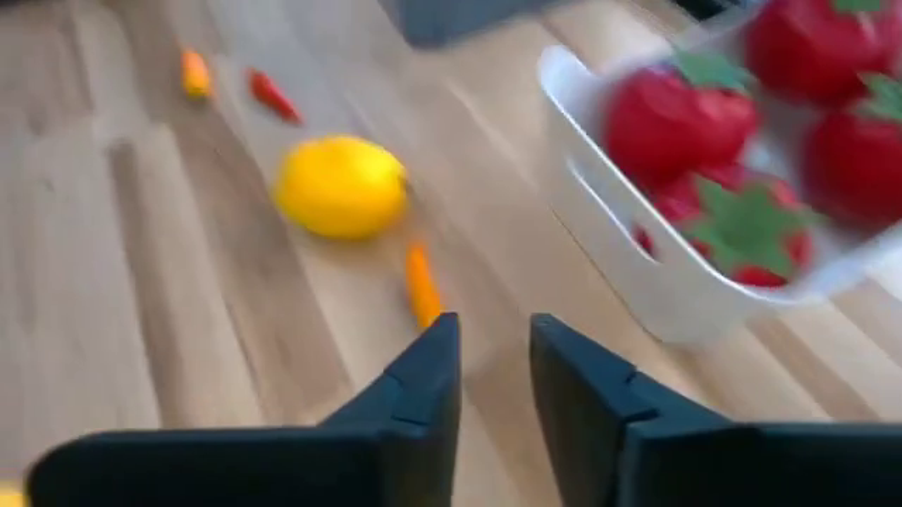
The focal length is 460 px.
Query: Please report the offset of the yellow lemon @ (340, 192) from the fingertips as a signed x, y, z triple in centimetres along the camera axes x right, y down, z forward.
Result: -6.9, -5.0, 11.6
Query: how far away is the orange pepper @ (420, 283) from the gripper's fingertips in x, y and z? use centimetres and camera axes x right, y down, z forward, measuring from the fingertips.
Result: -3.0, -0.4, 12.1
